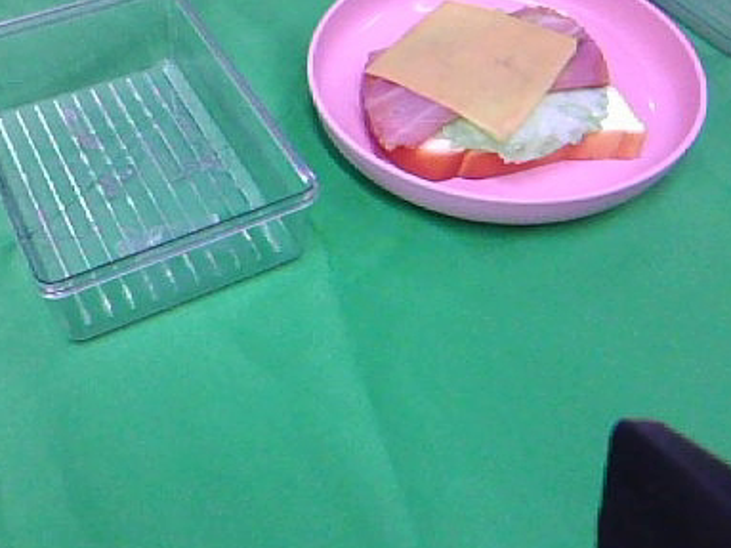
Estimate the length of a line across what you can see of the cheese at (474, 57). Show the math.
Real size: about 8.4 cm
Edges: (414, 26), (545, 93)
Size in the image = sqrt((545 - 414)^2 + (93 - 26)^2) = 147 px
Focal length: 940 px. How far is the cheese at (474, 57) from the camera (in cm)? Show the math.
Distance from the camera = focal length * real size / size in the image = 940 * 8.4 / 147 = 53.7 cm
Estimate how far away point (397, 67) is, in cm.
51.2
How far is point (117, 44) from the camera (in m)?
0.546
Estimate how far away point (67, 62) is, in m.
0.539
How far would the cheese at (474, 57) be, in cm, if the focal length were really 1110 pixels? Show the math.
Distance from the camera = focal length * real size / size in the image = 1110 * 8.4 / 147 = 63.4 cm
